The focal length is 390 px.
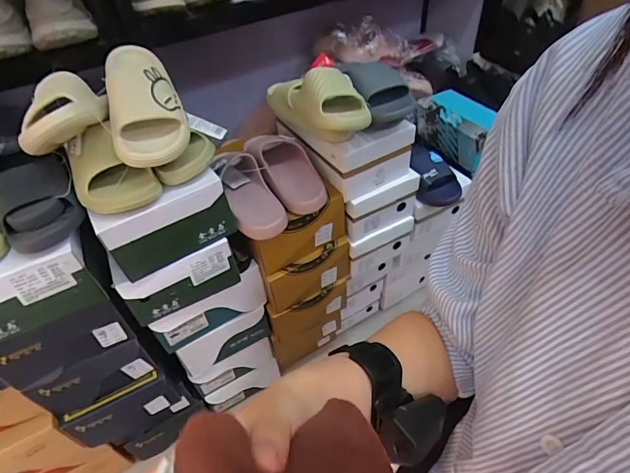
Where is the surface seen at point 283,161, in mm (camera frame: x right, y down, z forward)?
(-67, -159, 832)

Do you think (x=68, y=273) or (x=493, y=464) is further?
(x=68, y=273)

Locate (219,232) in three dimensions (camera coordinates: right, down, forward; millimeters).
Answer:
(-164, -6, 670)

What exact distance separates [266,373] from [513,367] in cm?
87.8

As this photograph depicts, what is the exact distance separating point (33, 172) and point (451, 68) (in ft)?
3.763

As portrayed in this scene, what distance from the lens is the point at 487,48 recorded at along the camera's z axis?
1253 mm

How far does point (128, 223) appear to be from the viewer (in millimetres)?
557

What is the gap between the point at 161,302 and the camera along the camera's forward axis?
0.687m

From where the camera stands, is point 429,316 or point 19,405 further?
point 19,405

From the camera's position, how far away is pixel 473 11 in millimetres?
1249

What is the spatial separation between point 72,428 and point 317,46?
121.2 centimetres

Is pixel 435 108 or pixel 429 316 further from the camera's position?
pixel 435 108

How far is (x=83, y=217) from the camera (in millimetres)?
571

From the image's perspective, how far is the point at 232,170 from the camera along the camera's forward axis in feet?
2.656

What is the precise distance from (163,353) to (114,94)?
48.9 centimetres

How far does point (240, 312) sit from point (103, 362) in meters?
0.267

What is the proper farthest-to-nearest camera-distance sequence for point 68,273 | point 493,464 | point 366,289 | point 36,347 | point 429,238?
1. point 366,289
2. point 429,238
3. point 36,347
4. point 68,273
5. point 493,464

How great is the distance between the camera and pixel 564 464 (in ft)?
0.676

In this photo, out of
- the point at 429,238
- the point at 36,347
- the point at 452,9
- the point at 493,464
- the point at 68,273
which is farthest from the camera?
the point at 452,9

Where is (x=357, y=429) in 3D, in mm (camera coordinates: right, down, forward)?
(22, 102, 207)

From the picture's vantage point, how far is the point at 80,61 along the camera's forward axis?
0.714 m

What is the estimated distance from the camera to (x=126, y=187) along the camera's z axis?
566 millimetres

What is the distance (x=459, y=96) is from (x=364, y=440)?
1070 millimetres
